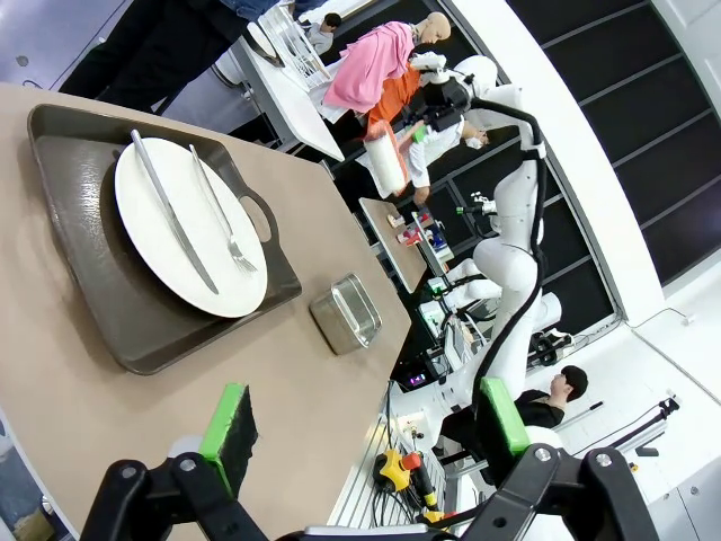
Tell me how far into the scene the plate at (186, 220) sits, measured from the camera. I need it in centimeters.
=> 46.7 centimeters
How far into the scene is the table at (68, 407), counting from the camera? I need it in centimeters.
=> 23.7 centimeters
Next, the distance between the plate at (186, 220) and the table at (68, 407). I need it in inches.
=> 11.2 inches
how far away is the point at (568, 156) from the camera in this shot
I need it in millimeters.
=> 4250 millimeters
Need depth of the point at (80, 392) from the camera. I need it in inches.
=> 10.0 inches
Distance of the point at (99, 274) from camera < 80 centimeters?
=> yes
